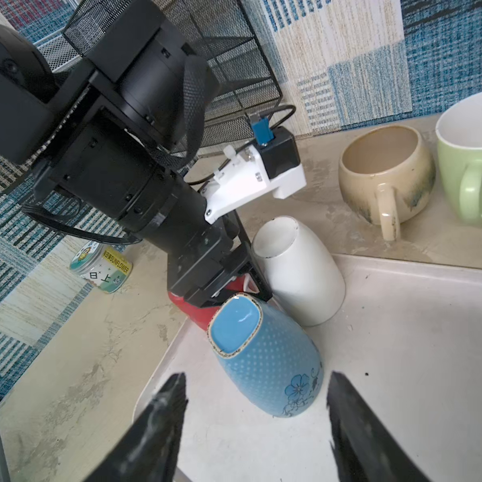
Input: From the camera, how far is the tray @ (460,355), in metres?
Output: ~0.22 metres
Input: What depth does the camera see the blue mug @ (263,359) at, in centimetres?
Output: ~22 centimetres
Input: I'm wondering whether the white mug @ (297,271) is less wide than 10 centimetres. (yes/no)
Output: yes
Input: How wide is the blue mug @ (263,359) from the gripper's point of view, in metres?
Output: ~0.07 metres
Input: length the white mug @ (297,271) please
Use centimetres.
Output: ~12 centimetres
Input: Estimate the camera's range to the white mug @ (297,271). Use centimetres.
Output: ~27 centimetres
